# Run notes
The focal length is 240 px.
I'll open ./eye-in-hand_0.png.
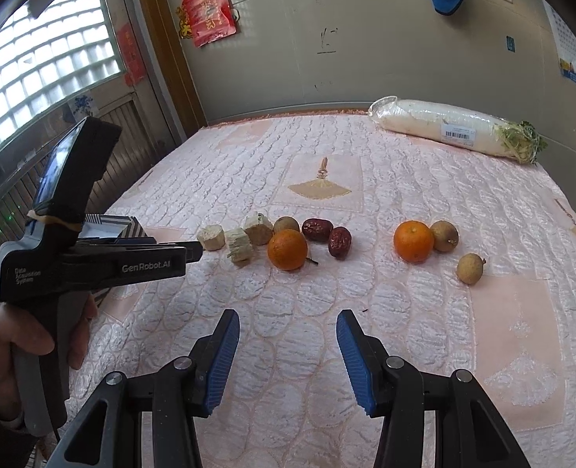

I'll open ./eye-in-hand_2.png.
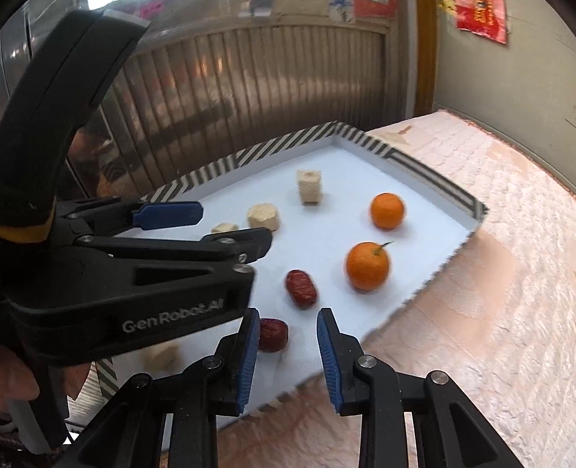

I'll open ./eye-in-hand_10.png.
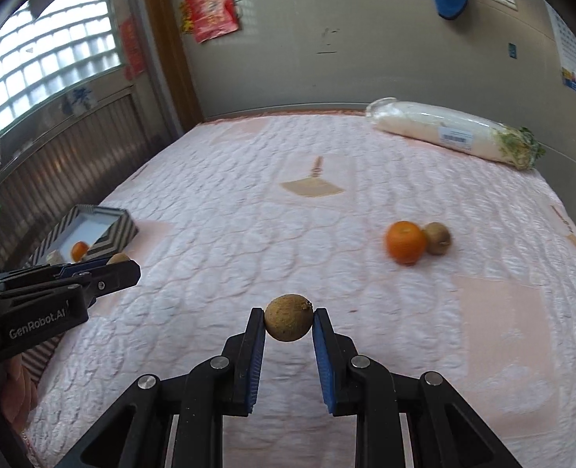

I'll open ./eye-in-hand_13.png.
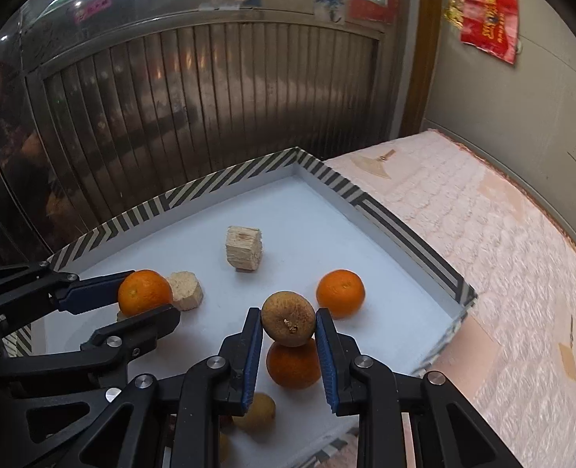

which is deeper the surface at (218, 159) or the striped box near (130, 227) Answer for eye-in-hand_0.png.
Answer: surface at (218, 159)
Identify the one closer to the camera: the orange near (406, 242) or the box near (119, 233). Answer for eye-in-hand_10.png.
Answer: orange
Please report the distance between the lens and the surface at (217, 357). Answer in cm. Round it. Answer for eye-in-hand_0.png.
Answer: 8
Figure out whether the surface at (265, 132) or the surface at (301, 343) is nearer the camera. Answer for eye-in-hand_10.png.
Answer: surface at (301, 343)
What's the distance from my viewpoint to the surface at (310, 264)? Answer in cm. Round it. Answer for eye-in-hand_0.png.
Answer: 20
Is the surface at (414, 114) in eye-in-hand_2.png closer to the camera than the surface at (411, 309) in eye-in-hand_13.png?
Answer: No.
